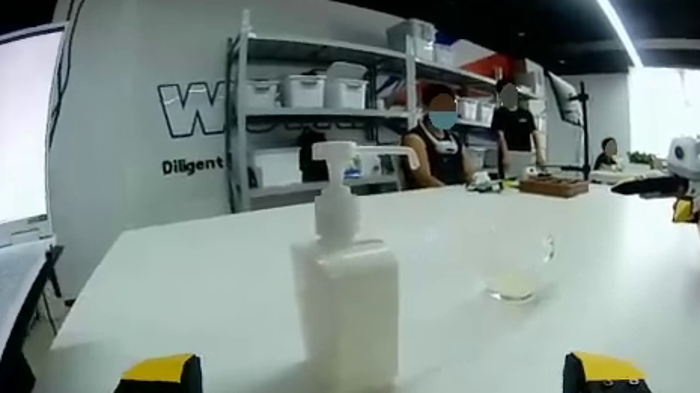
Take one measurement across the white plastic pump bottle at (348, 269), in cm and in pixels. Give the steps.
Actual size ≈ 7.2 cm
Edge pixels: (295, 275), (397, 265)
Size in pixels = √((397 - 295)² + (275 - 265)²) = 102 px
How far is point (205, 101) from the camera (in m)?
2.086
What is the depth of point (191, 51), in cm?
190.9
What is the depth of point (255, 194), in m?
2.102
